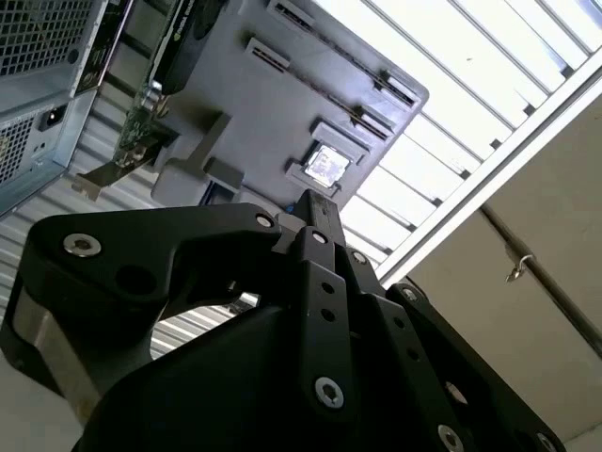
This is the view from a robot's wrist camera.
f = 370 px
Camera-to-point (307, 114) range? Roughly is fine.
340 mm
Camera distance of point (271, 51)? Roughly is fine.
299 mm
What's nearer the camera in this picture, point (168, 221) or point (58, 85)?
point (168, 221)
